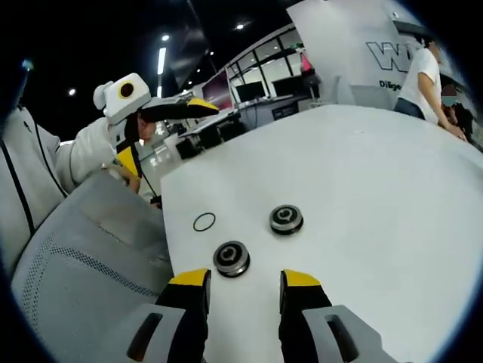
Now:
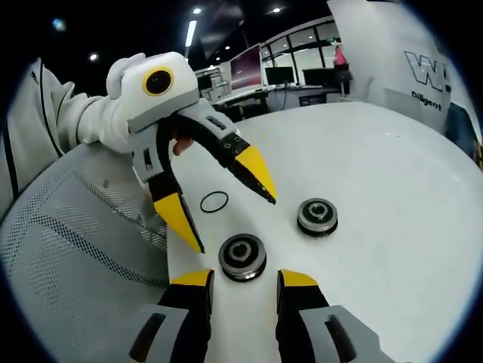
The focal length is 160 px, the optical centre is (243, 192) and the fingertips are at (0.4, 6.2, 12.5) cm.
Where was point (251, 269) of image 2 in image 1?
[238, 265]
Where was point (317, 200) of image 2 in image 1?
[284, 206]
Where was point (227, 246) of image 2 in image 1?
[219, 251]
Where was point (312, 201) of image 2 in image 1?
[280, 208]
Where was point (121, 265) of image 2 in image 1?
[134, 282]
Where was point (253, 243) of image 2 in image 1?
[238, 247]
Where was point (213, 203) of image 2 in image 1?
[204, 223]
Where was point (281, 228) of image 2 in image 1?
[258, 233]
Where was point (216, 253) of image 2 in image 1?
[211, 258]
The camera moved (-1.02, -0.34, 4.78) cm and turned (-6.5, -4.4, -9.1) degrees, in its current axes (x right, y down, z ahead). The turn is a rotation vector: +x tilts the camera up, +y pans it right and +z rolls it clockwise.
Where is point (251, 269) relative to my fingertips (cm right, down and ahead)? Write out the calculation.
In image 1: (238, 265)
Lens distortion: small
Corrected for the turn = (238, 265) rotated by (6.5, 4.4, 9.1) degrees = (241, 243)
Shift in y = 243 − 269 = -26 px
Pixels from centre = 243 − 192 = 51 px
Depth = (focal length × move down − pixels from centre × move ahead) ÷ shift = (160 × (-0.34) − 51 × 4.78) ÷ (-26) = (-54.4 − 243.78) ÷ (-26) = -298.18 ÷ (-26) = 11.5 cm
Right of the camera ≈ 0.6 cm
Down from the camera ≈ 6.0 cm
Offset = (right, down, depth) − fingertips = (0.6, 6.0, 11.5) − (0.4, 6.2, 12.5) = (0.2, -0.2, -1.0) cm
Between the fingers? yes
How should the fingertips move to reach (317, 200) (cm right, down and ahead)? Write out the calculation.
In image 1: (284, 206)
Lens distortion: too large to triangulate
Depth by eye ≈ 15.6 cm
Right of the camera ≈ 7.8 cm
Down from the camera ≈ 0.8 cm
Offset = (right, down, depth) − fingertips = (7.8, 0.8, 15.6) − (0.4, 6.2, 12.5) = (7.4, -5.4, 3.1) cm
Between the fingers? no
